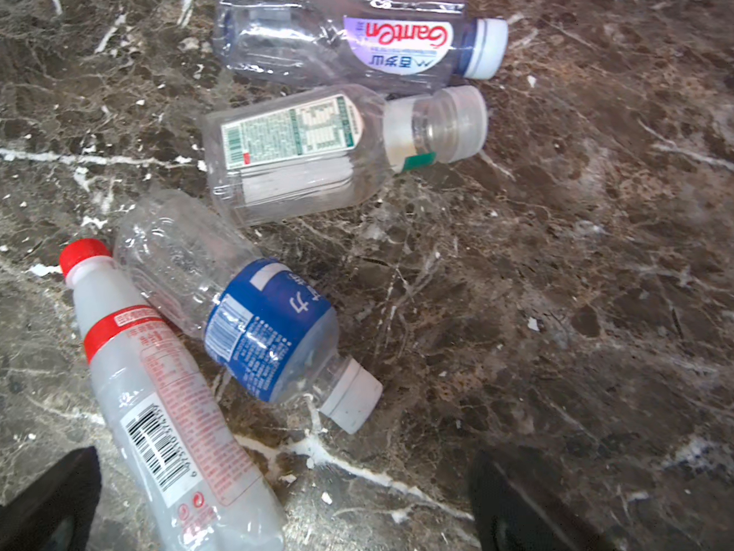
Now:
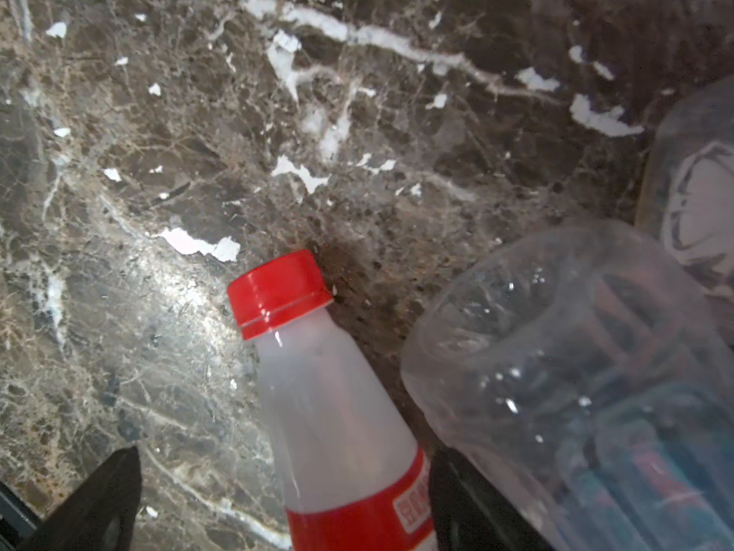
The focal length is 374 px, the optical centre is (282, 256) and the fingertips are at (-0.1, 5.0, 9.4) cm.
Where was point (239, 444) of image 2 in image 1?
[79, 370]
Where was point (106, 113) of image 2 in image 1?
out of view
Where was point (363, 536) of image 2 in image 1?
[101, 333]
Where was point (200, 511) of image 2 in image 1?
[61, 422]
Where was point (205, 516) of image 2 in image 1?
[64, 425]
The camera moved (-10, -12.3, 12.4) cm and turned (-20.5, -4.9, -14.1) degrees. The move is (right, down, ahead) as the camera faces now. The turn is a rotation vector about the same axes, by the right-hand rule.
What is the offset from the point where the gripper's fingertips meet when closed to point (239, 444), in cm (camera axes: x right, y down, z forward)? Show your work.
In image 1: (79, 370)
Lens distortion: small
Without the rotation = (79, 370) rotated by (20.5, 4.9, 14.1) degrees = (118, 187)
Disparity in y = 187 - 444 = -257 px
Pixels from centre = 187 - 256 = -69 px
Depth = (focal length * move down - pixels from centre * move ahead) / disparity = (374 * (-12.3) - (-69) * 12.4) / (-257) = (-4600.2 - (-855.6)) / (-257) = -3744.6 / (-257) = 14.6 cm
Right of the camera: about -1.7 cm
Down from the camera: about 6.9 cm
From the fingertips = (right, down, depth) - fingertips = (-1.7, 6.9, 14.6) - (-0.1, 5.0, 9.4) = (-1.6, 1.9, 5.2) cm
If I closed now, would that point be between the fingertips? no
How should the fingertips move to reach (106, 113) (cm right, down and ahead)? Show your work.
In image 1: out of view, so can't triangulate
Depth by eye: about 14.1 cm
Right of the camera: about -6.6 cm
Down from the camera: about -5.1 cm
From the fingertips = (right, down, depth) - fingertips = (-6.6, -5.1, 14.1) - (-0.1, 5.0, 9.4) = (-6.5, -10.1, 4.7) cm
If I closed now, would that point be between the fingertips? no
